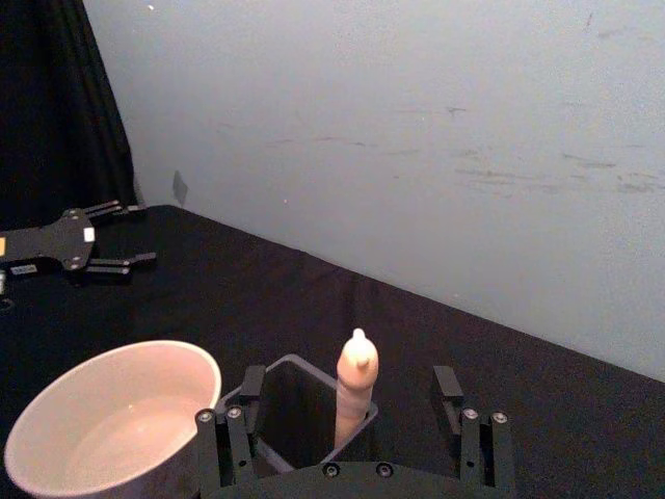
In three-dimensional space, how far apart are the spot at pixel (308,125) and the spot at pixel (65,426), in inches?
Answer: Roughly 16.4 in in a straight line.
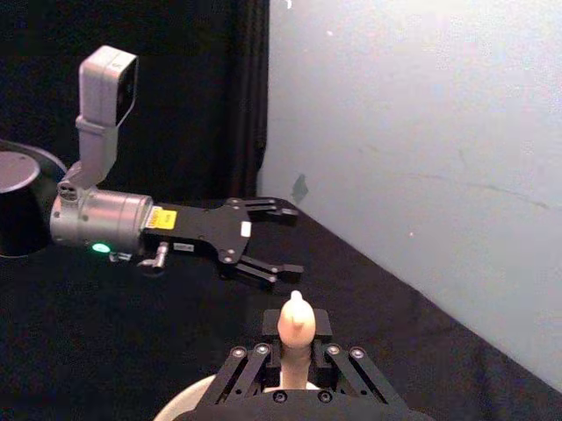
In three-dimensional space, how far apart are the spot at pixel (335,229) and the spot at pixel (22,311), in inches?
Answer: Roughly 20.2 in in a straight line.
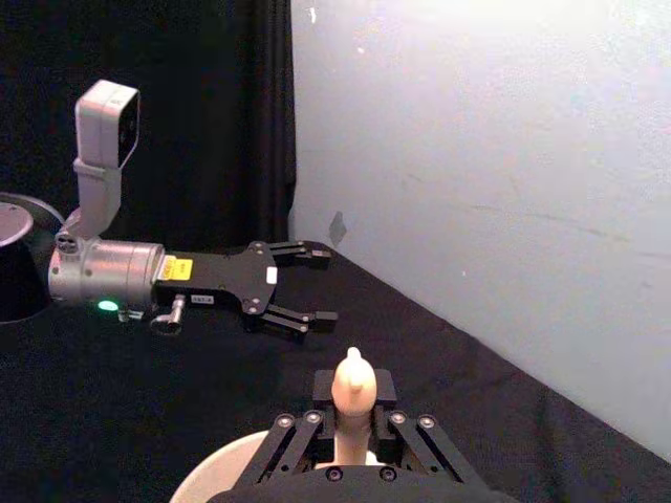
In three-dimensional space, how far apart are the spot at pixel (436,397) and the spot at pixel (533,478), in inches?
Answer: Roughly 4.4 in in a straight line.
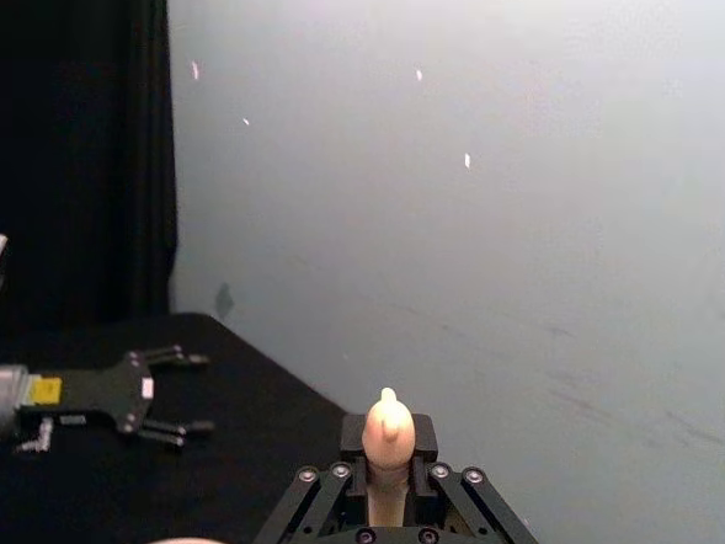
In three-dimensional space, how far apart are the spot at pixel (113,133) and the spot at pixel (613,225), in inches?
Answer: Roughly 36.0 in in a straight line.
